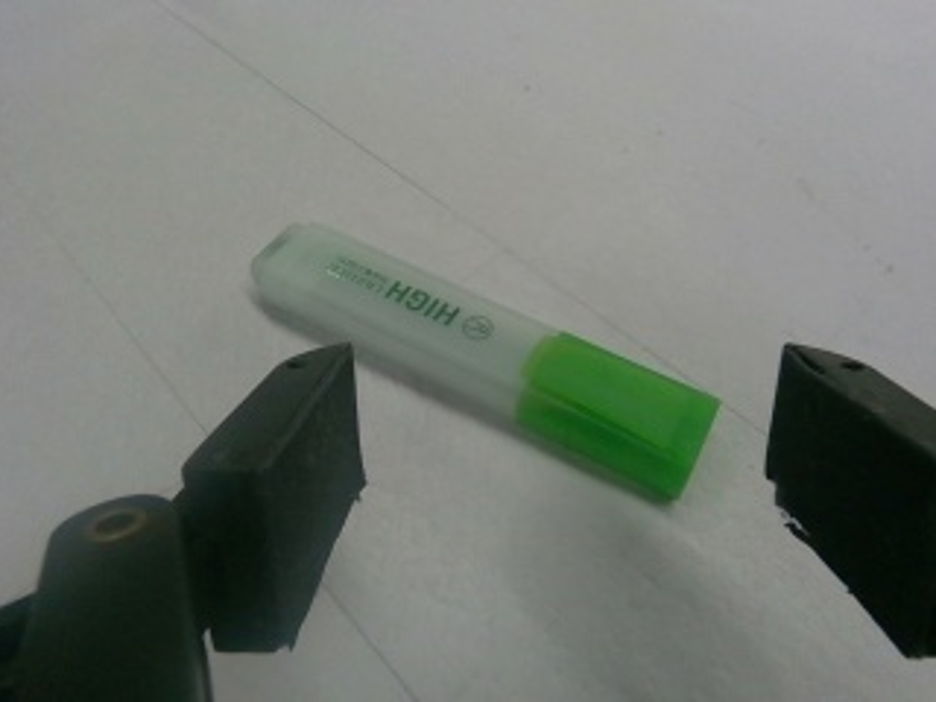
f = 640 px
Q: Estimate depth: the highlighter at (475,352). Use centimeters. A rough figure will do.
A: Maybe 15 cm.
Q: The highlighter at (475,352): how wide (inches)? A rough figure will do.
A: It's about 1 in across.
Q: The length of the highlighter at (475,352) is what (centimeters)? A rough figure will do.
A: 12 cm end to end.
